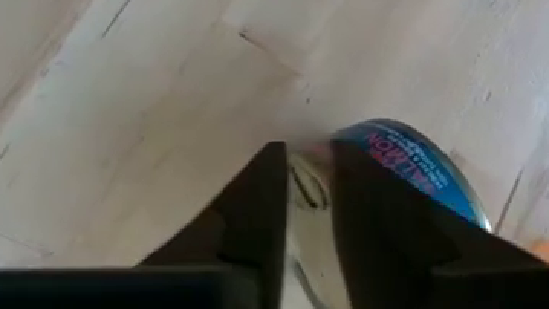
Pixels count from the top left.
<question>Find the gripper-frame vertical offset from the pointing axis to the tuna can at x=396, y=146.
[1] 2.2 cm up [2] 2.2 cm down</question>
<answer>[2]</answer>
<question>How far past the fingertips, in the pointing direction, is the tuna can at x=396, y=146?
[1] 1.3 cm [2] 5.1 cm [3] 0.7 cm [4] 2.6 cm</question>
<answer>[2]</answer>
